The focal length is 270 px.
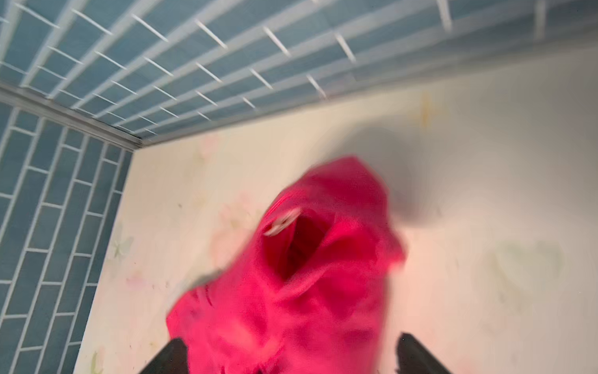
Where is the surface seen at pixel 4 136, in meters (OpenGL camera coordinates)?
(-0.582, 0.093, -0.501)

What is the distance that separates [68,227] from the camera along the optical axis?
57.3 centimetres

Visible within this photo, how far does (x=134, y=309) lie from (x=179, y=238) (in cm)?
15.6

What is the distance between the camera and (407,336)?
0.308 ft

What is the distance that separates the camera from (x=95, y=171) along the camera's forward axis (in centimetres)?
62.1

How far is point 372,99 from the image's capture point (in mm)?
296

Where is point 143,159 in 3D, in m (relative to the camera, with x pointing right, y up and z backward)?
(-0.365, 0.060, -0.605)

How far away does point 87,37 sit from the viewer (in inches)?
13.47

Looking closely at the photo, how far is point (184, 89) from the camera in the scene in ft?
1.401

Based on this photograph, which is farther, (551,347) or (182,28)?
(182,28)

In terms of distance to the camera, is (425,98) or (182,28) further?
(182,28)

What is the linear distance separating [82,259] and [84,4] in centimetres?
53.3

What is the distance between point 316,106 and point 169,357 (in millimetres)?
306

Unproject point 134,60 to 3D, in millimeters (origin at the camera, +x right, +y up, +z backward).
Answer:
(-237, 169, -375)

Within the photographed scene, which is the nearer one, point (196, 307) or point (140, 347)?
point (196, 307)

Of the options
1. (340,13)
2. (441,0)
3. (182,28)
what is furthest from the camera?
(182,28)

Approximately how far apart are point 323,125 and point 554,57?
200mm

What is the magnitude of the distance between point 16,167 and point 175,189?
0.347 meters

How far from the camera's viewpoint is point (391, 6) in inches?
9.68

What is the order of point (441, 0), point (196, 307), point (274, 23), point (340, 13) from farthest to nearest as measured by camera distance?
point (196, 307), point (274, 23), point (340, 13), point (441, 0)

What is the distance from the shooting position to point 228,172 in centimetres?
40.5

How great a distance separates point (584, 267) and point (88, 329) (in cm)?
76.3

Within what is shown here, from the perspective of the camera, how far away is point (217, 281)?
0.338m
